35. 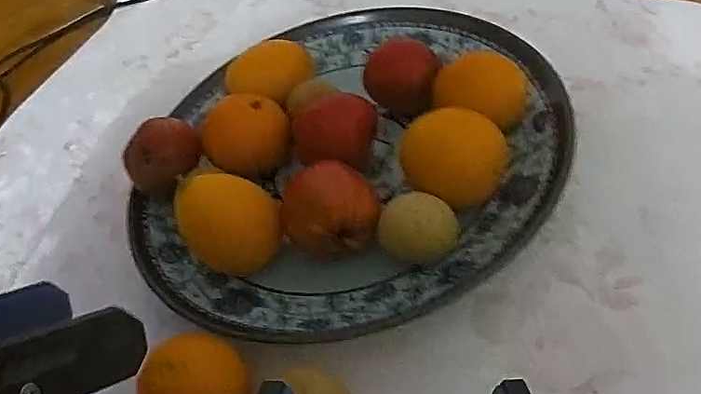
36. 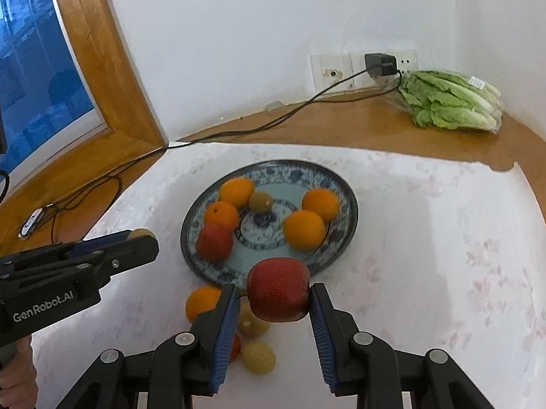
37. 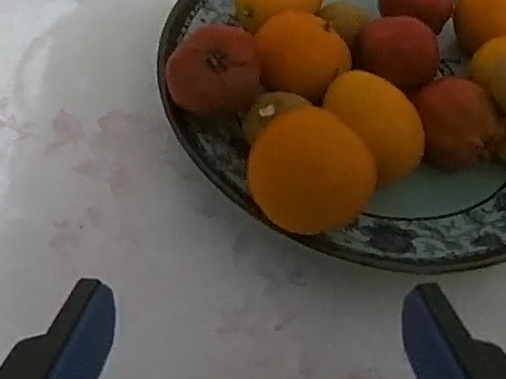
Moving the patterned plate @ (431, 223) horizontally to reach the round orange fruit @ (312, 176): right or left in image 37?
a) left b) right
a) left
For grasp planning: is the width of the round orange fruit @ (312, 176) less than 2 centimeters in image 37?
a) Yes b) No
b) No
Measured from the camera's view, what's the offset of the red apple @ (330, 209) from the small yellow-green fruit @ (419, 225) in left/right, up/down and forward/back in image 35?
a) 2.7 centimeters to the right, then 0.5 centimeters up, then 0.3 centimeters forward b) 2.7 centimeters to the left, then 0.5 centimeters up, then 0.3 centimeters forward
b) 2.7 centimeters to the left, then 0.5 centimeters up, then 0.3 centimeters forward
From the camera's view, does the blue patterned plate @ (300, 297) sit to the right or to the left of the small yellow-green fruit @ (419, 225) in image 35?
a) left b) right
a) left
